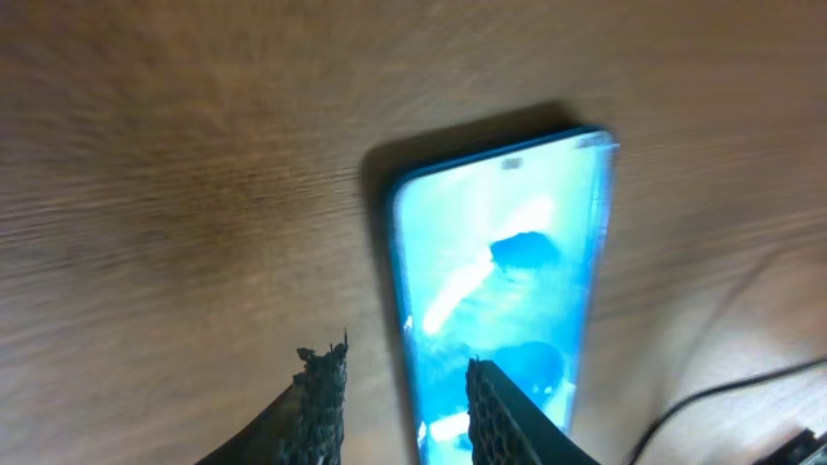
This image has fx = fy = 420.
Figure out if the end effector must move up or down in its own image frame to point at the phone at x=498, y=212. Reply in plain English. Looks like up.
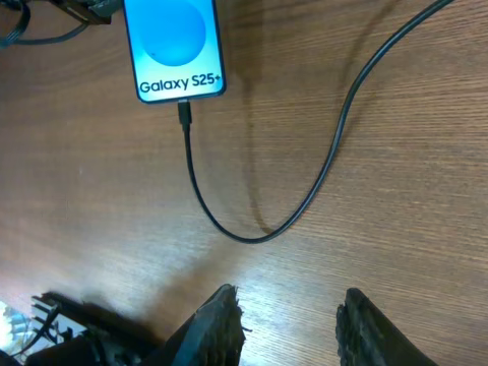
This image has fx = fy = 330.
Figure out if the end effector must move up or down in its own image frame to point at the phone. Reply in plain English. Looks like up.
